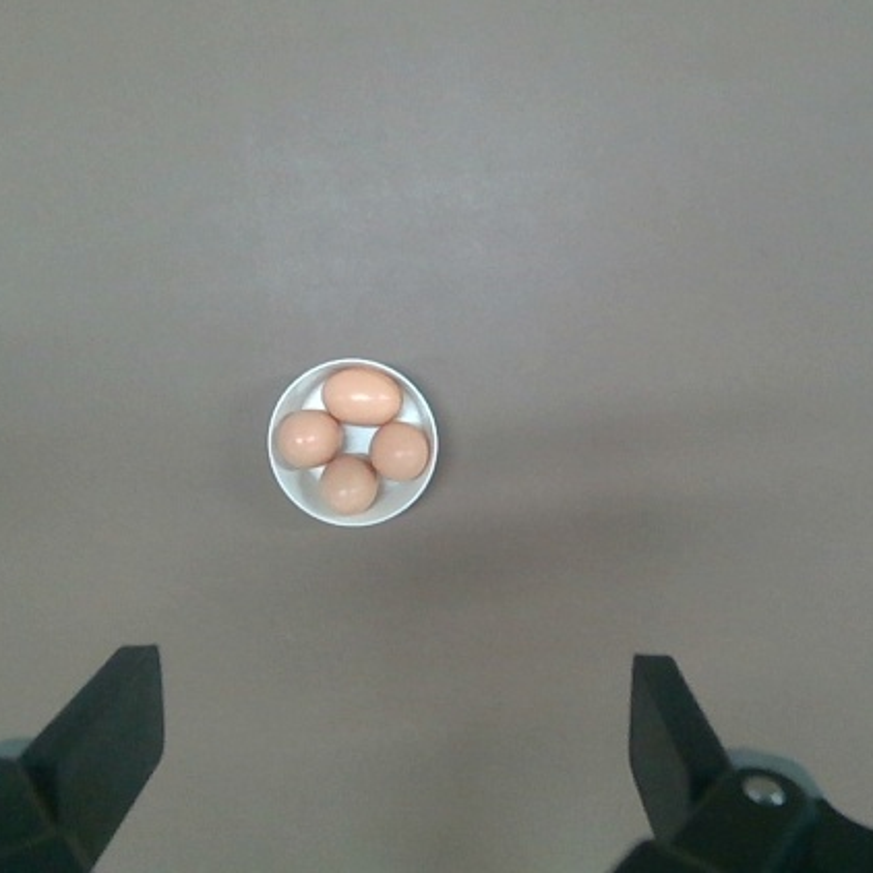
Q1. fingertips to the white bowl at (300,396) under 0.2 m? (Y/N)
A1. N

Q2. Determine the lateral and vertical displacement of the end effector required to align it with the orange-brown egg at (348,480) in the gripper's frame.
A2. 2.4 in to the left, 2.3 in down

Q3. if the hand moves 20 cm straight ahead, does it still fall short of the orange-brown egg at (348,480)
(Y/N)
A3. Y

